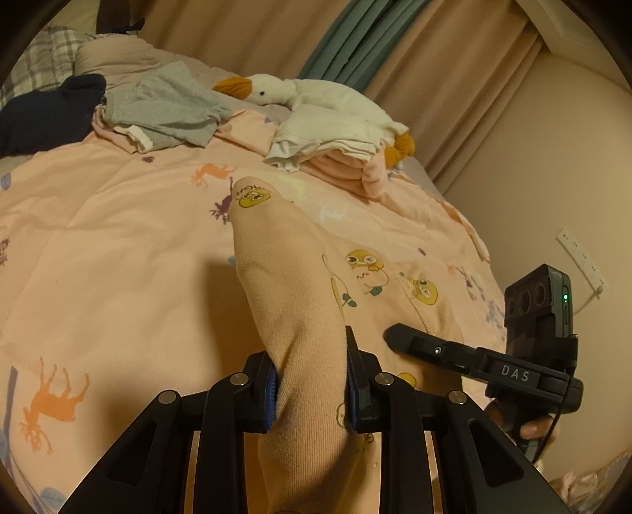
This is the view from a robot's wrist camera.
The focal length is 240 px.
Does the photo show a peach garment? (Y/N)
Answer: Y
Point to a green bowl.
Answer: Not found
